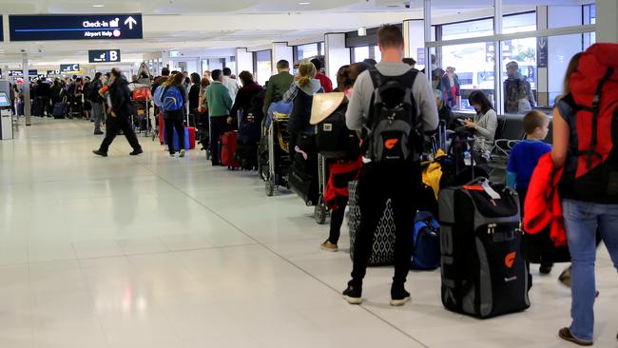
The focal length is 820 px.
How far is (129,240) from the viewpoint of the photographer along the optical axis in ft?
23.9

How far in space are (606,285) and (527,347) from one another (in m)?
1.47

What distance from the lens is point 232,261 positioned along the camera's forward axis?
20.7ft

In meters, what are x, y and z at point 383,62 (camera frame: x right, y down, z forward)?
(0.44, -0.66, 4.81)

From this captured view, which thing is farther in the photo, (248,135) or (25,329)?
(248,135)

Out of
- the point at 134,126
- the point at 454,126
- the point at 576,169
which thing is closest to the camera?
the point at 576,169

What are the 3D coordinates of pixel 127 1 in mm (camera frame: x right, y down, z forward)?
(-3401, -3240, 15320)

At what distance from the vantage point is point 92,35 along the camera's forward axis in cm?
1672

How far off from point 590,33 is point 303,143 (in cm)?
351

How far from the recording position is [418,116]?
188 inches

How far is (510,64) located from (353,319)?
646 centimetres

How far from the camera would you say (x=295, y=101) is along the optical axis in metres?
7.86

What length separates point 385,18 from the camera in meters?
23.1

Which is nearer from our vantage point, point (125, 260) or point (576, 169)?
point (576, 169)

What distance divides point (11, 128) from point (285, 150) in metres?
13.6

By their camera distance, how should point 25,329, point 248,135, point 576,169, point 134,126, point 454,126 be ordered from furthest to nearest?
point 134,126 → point 248,135 → point 454,126 → point 25,329 → point 576,169

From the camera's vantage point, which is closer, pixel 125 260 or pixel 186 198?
pixel 125 260

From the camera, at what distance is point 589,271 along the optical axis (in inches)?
158

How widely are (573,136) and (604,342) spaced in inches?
43.2

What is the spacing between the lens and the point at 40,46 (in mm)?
30844

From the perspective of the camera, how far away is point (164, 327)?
15.2 feet

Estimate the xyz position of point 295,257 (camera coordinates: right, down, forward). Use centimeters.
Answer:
(-11, 65, 639)

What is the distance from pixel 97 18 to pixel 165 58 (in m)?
20.2
